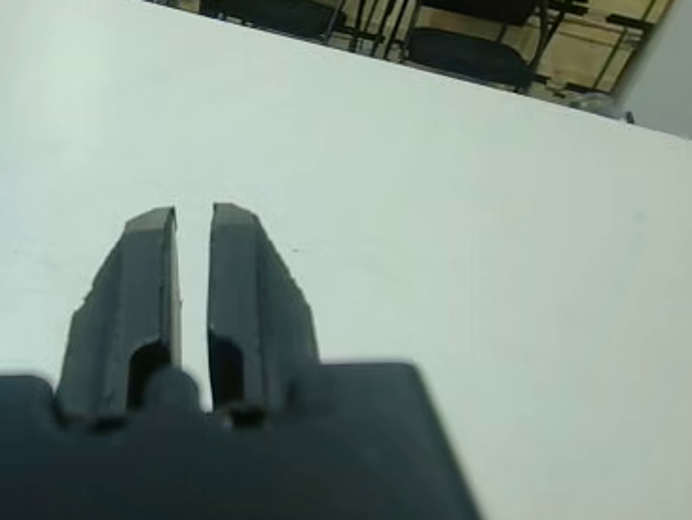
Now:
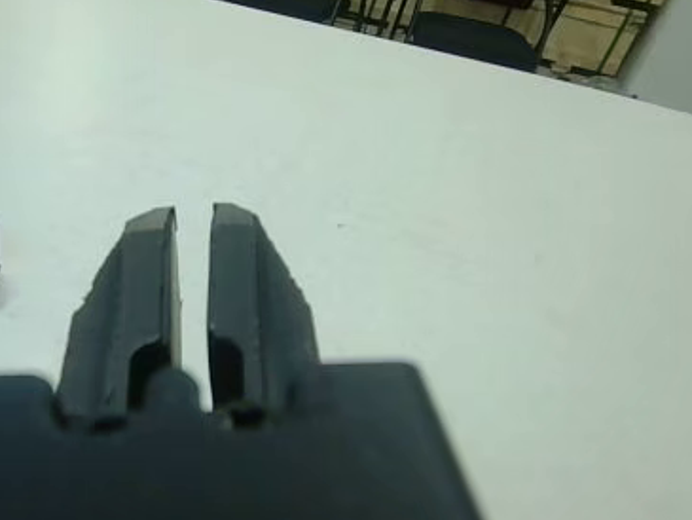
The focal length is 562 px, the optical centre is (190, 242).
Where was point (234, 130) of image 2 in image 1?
[192, 145]
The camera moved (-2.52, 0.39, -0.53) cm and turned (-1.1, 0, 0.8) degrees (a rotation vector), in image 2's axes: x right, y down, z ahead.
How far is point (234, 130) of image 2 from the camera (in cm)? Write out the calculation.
In image 1: (192, 145)
Lens distortion: small
Without the rotation = (192, 145) rotated by (1.1, 0, -0.8) degrees = (191, 134)
Parallax in x = 191 - 234 = -43 px
Pixels from centre = 191 - 190 = 1 px
Depth = (focal length * move right - pixels from centre * move ahead) / parallax = (562 * (-2.52) - 1 * (-0.53)) / (-43) = (-1416.24 - (-0.53)) / (-43) = -1415.71 / (-43) = 32.9 cm
